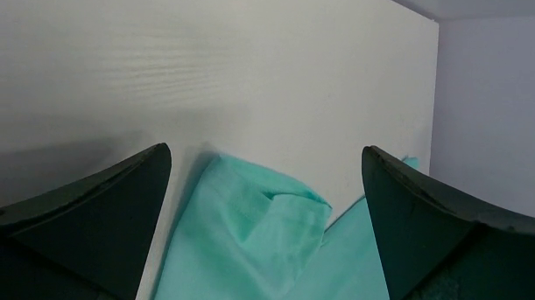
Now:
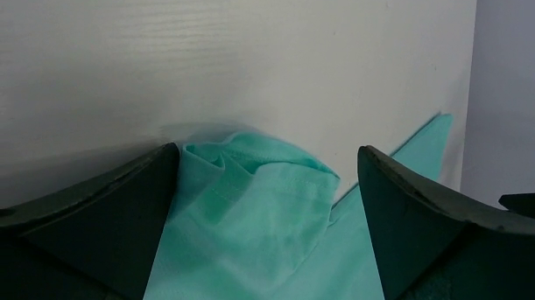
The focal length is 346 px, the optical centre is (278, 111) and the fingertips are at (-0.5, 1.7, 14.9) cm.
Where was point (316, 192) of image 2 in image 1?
[314, 219]
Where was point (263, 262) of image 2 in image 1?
[273, 275]
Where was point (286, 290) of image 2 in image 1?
out of view
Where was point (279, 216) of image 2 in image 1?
[285, 237]
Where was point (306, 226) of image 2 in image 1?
[304, 247]
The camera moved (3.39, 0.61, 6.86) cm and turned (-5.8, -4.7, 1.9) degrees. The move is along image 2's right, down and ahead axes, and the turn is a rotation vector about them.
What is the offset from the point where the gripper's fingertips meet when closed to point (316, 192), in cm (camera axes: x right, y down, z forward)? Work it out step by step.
Same point in image 1: (314, 219)
Lens distortion: small
With the camera's turn undone = (314, 219) rotated by (5.8, 4.7, -1.9) degrees = (345, 181)
Shift in x = 345 − 316 = 29 px
Pixels from centre = 345 − 278 = 67 px
Depth = (focal length × move right − pixels from centre × move ahead) / shift = (346 × 3.39 − 67 × 6.86) / 29 = (1172.94 − 459.62) / 29 = 713.32 / 29 = 24.6 cm
Right of the camera = (x − centre x) × depth / focal length = (316 − 278) × 24.6 / 346 = 2.7 cm
Down from the camera = (y − centre y) × depth / focal length = (192 − 111) × 24.6 / 346 = 5.8 cm
From the fingertips = (right, down, depth) − fingertips = (2.7, 5.8, 24.6) − (-0.5, 1.7, 14.9) = (3.2, 4.1, 9.7) cm
Is that point where the fingertips would close? no
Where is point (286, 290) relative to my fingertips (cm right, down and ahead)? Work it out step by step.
Same point in image 1: out of view, so can't triangulate
Depth by eye ≈ 24.7 cm
Right of the camera ≈ 0.6 cm
Down from the camera ≈ 13.0 cm
From the fingertips = (right, down, depth) − fingertips = (0.6, 13.0, 24.7) − (-0.5, 1.7, 14.9) = (1.1, 11.3, 9.8) cm
Is that point where the fingertips would close? no
